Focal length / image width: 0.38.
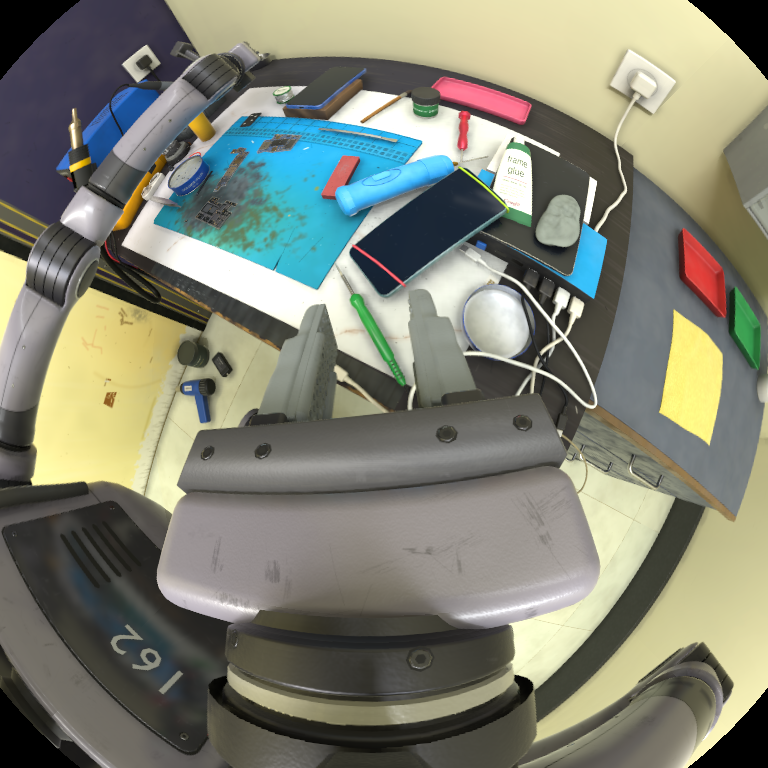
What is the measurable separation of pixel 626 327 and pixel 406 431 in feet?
1.227

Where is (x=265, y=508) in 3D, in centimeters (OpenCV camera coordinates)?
(-2.4, 2.6, 5.4)

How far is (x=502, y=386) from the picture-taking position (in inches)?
10.41

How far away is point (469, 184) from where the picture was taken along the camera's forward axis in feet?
0.769

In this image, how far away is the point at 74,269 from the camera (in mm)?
169

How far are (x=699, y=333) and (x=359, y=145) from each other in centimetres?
56.7

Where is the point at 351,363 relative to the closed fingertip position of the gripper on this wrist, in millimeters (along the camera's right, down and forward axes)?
(-24, 14, 128)

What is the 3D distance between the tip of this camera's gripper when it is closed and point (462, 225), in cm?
16.6

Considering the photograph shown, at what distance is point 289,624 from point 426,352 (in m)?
0.088

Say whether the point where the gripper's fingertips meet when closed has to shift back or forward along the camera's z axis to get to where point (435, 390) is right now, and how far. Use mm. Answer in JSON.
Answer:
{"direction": "back", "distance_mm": 63}

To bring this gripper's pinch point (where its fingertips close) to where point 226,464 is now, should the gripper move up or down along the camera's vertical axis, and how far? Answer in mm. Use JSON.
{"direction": "down", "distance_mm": 53}

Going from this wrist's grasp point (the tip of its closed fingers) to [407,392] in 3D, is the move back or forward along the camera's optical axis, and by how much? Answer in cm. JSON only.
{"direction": "forward", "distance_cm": 11.5}

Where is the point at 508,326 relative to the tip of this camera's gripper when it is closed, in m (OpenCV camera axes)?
(0.128, -0.023, 0.117)

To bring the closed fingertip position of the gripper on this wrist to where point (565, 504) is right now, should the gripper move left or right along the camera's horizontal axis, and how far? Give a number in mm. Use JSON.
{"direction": "right", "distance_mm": 41}

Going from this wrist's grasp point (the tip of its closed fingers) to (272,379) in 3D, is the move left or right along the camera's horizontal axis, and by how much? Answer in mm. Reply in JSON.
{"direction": "left", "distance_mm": 33}

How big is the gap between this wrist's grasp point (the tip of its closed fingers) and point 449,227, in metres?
0.162

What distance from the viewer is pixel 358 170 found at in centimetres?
29.3

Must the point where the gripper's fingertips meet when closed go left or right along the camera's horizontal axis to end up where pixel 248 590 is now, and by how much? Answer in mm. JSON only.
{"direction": "left", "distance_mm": 18}

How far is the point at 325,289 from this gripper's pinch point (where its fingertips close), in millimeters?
158

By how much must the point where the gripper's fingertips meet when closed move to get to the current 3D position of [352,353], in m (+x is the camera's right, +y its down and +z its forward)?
(-0.023, 0.004, 0.128)
